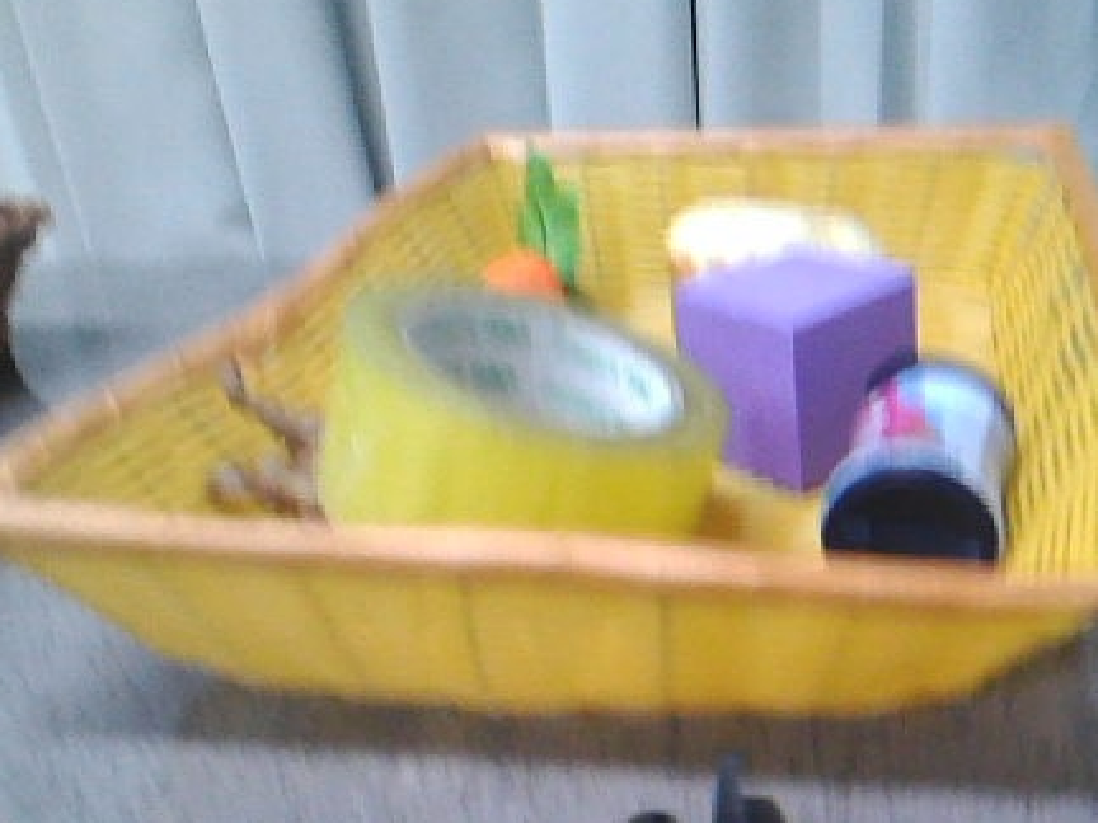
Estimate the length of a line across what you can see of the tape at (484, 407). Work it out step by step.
Real size ~ 10.9 cm
Opposite edges: (329, 403), (725, 418)
Apparent size = sqrt((725 - 329)**2 + (418 - 403)**2) = 396 px
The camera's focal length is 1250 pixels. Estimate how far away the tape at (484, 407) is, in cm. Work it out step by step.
Distance = focal length * real size / apparent size = 1250 * 10.9 / 396 = 34.4 cm
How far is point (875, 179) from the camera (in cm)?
58.6
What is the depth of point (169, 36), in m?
0.736
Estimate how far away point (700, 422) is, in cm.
35.2
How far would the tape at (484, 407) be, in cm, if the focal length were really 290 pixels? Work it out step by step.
Distance = focal length * real size / apparent size = 290 * 10.9 / 396 = 8.0 cm
